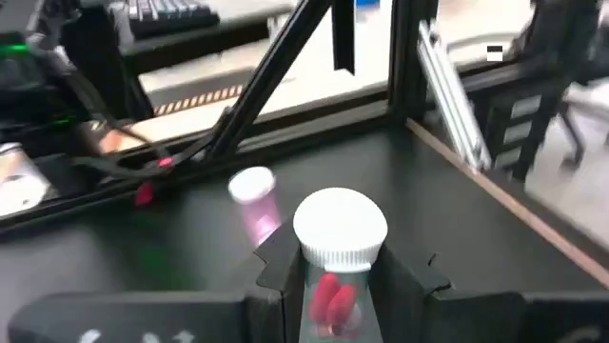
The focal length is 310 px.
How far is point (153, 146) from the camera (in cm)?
32.2
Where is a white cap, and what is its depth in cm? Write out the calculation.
Location: (339, 218)
Edge pixels: (296, 211), (378, 247)
Span in pixels = √((378 - 296)² + (247 - 211)²) = 90 px
Actual span ≈ 2.6 cm
Depth = focal length × actual span / span in pixels = 310 × 2.6 / 90 = 9.0 cm
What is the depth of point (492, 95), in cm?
37.6
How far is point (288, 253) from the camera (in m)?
0.075
